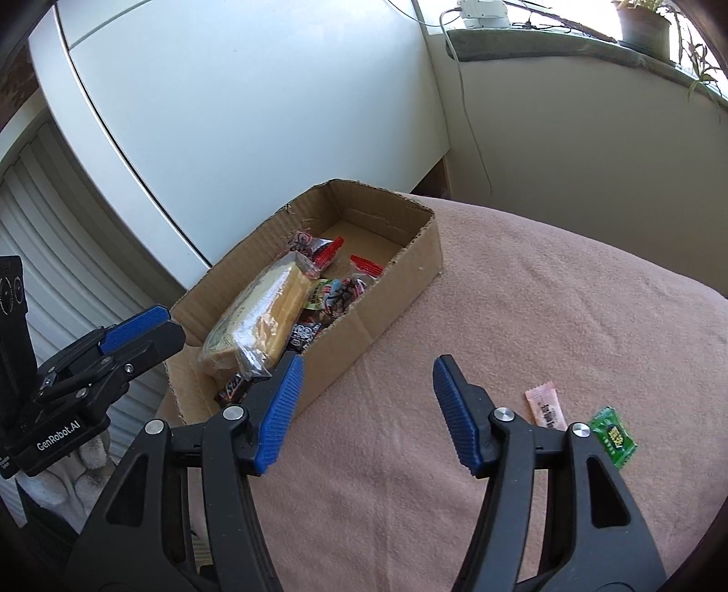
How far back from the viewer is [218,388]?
9.49 inches

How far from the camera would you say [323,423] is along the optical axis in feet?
0.64

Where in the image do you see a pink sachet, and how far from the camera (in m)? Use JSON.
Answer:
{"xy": [546, 410], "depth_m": 0.146}

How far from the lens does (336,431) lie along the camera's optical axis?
18.8 centimetres

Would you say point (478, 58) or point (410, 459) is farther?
point (478, 58)

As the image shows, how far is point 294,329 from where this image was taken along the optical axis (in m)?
0.22

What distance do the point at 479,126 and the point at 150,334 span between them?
0.69 m

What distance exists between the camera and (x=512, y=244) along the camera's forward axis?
24.3 centimetres

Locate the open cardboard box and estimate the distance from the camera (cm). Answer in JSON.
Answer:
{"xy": [410, 269], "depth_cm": 20.8}

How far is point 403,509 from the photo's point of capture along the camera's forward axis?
0.14 meters

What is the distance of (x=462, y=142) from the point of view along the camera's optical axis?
598 millimetres

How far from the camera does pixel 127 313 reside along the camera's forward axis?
32.0cm

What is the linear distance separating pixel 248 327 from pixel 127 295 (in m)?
0.31

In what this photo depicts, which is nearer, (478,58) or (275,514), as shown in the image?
(275,514)

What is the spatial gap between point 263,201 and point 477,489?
14.42 inches

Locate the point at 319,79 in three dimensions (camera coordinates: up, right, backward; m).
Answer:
(0.295, -0.065, -0.314)

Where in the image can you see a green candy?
[612,437]

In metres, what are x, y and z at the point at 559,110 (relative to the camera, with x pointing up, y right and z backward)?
(0.355, 0.391, -0.376)

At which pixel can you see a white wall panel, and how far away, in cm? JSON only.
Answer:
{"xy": [250, 114], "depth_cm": 26.7}

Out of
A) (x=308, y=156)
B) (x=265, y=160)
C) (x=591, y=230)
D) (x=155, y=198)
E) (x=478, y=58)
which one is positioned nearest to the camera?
(x=155, y=198)
